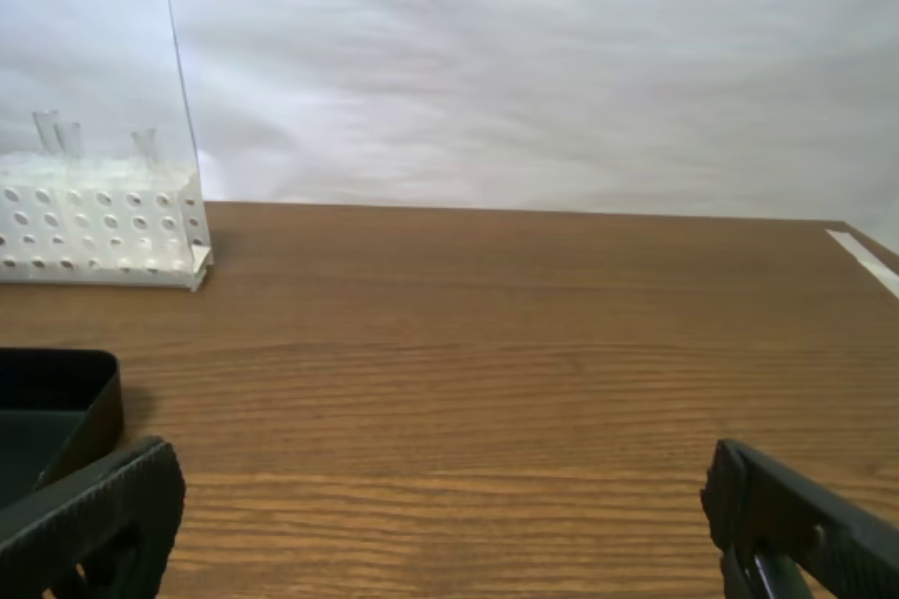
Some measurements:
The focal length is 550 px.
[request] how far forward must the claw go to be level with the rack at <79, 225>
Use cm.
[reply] around 29.1 cm
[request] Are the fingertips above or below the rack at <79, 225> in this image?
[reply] below
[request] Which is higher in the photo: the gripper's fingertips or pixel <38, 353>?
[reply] pixel <38, 353>
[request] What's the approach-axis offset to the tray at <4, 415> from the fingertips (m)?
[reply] around 0.145 m
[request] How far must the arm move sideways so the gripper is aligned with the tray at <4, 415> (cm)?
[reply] left: 27.2 cm
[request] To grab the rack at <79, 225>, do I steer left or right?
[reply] left
